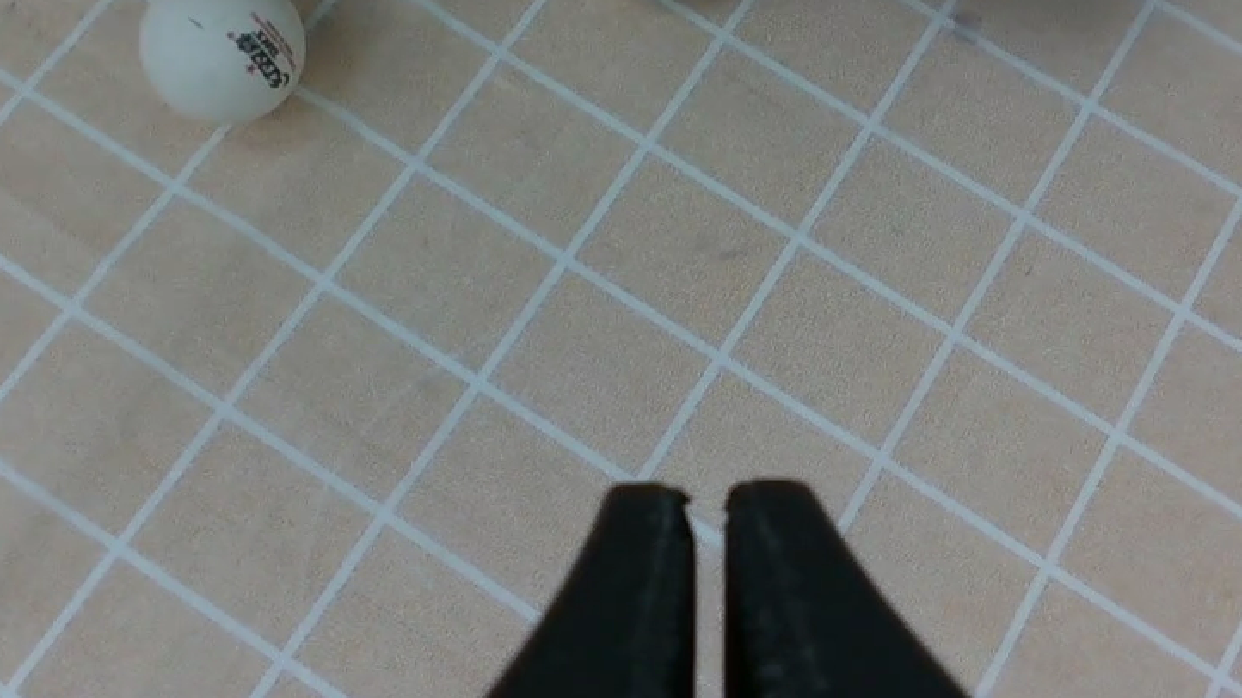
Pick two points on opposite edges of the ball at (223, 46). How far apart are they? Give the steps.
Physical size ~ 3.9 cm
Edge pixels: (140, 46), (305, 46)
Size in the image = 305 - 140 = 165 px
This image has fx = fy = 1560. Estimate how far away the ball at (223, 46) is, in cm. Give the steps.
Depth = focal length * physical size / size in the image = 1560 * 3.9 / 165 = 36.9 cm
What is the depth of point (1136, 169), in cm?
42.7
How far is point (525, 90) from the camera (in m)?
0.42
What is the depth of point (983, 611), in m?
0.38
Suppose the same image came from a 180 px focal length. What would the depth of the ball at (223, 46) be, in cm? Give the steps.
Depth = focal length * physical size / size in the image = 180 * 3.9 / 165 = 4.3 cm
